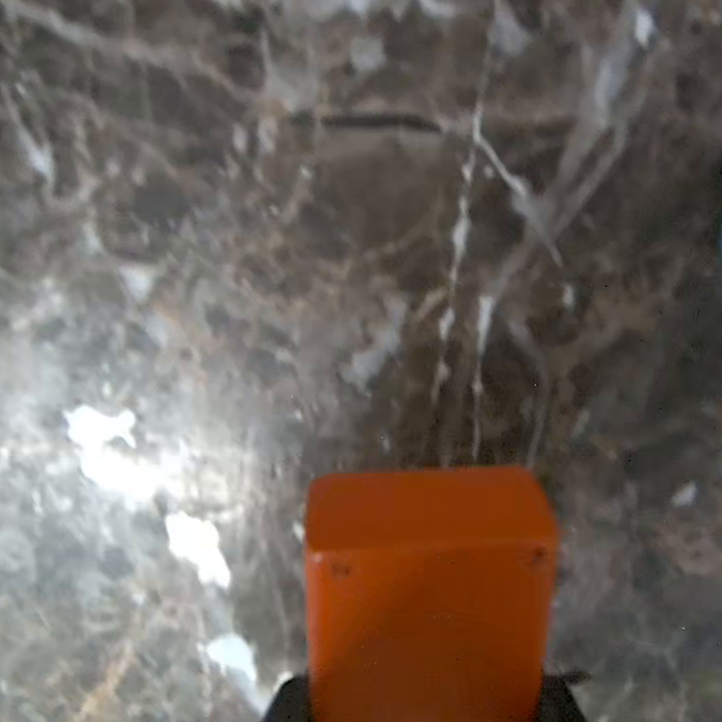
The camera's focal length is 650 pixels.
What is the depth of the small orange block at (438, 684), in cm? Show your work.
Real size ≈ 2.8 cm
Edge pixels: (311, 684), (539, 684)
Size in the image = 539 - 311 = 228 px
Distance = focal length * real size / size in the image = 650 * 2.8 / 228 = 8.0 cm
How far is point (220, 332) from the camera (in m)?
0.102
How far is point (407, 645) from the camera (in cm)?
7.8
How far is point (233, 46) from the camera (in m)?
0.093
